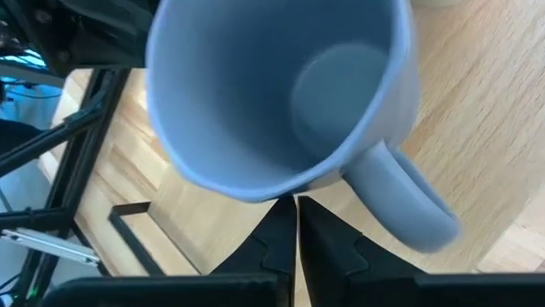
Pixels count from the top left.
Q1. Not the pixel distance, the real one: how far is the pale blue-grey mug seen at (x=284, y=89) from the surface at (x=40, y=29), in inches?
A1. 4.3 inches

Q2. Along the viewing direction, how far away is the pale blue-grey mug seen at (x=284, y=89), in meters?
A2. 0.168 meters

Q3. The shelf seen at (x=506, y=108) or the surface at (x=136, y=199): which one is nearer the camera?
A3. The shelf seen at (x=506, y=108)

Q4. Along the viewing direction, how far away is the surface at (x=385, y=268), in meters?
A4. 0.061 meters

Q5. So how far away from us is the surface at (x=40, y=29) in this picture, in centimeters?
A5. 12.1 centimeters

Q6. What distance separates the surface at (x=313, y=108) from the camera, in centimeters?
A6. 17.1 centimeters

